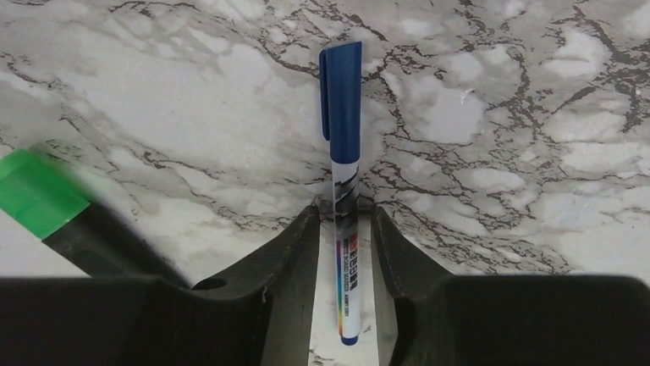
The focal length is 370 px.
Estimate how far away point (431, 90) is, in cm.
12.8
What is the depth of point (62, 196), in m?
0.147
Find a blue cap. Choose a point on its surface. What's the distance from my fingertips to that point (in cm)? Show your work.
Where the fingertips would meet: at (344, 213), depth ≈ 14.9 cm
Blue cap: at (339, 58), depth ≈ 11.6 cm
Forward = object depth - fingertip depth = 11.6 - 14.9 = -3.3 cm
Right of the fingertips ≈ 0.0 cm
Down from the fingertips ≈ -5.3 cm
Total distance = √(forward² + right² + down²) = √((-3.3)² + 0.0² + (-5.3)²) = 6.2 cm
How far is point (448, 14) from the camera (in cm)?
11.6
